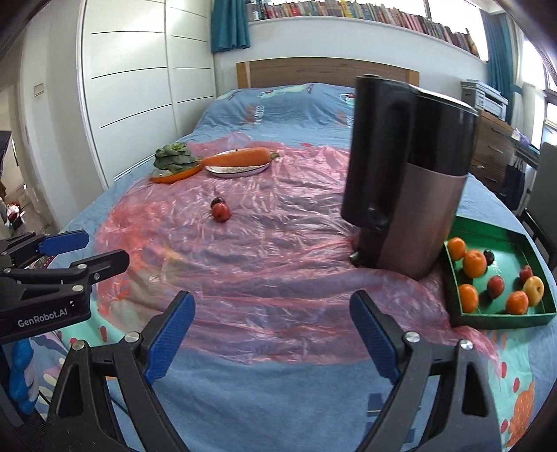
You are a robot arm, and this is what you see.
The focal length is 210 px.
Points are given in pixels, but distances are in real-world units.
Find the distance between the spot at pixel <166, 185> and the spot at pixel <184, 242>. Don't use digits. Two hundred seventy-seven millimetres
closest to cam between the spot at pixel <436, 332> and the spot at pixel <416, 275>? The spot at pixel <436, 332>
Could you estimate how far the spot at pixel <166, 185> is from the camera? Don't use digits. Five hundred twenty-one millimetres
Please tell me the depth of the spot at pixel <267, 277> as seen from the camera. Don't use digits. Two hundred fifty-nine millimetres
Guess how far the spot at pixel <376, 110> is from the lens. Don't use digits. One hundred thirty-three millimetres
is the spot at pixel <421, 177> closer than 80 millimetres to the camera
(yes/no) No
